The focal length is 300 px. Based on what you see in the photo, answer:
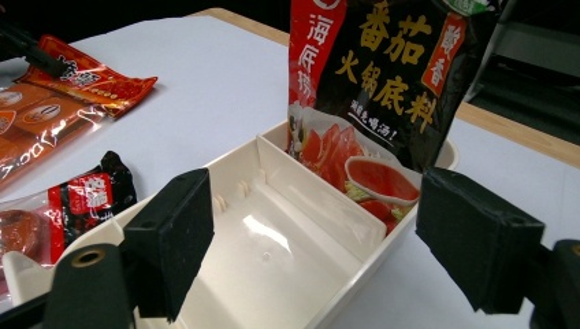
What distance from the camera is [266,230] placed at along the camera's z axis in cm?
24.8

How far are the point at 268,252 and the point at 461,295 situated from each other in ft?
0.475

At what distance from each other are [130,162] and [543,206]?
0.403 metres

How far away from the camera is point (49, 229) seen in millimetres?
238

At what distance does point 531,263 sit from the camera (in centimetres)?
6.4

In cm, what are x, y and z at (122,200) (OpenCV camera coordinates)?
(-14.7, 3.2, 26.1)

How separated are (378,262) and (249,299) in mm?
97

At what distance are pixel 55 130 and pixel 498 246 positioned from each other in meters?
0.396

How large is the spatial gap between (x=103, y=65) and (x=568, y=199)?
1.919 ft

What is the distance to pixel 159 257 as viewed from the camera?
6.4cm

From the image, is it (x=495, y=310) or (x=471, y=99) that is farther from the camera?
(x=471, y=99)

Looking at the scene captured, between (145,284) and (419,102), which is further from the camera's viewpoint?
(419,102)

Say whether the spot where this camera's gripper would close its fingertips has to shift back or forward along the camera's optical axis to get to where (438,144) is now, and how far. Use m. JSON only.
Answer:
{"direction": "forward", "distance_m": 0.029}

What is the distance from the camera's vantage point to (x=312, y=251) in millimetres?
234

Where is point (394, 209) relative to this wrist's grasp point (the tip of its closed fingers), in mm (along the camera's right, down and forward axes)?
(54, 20, 64)

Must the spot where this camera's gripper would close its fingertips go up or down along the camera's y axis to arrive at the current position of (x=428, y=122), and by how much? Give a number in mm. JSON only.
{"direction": "up", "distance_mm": 27}

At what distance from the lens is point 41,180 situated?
0.291 metres

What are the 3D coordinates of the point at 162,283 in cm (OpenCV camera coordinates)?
(-2.8, 2.6, 6.5)

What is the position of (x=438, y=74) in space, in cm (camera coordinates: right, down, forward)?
(6.7, -4.0, 13.3)

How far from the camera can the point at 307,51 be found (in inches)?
8.25

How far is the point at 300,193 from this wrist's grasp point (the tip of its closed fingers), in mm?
130

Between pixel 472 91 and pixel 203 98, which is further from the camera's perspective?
pixel 472 91

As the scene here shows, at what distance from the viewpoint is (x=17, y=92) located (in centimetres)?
36.3

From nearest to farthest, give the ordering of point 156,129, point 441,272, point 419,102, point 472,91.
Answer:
point 419,102 → point 441,272 → point 156,129 → point 472,91

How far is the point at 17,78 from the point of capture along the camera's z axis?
41.7cm

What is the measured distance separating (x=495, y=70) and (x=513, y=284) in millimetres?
2165

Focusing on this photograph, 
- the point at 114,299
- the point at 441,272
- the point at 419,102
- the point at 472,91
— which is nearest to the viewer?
the point at 114,299
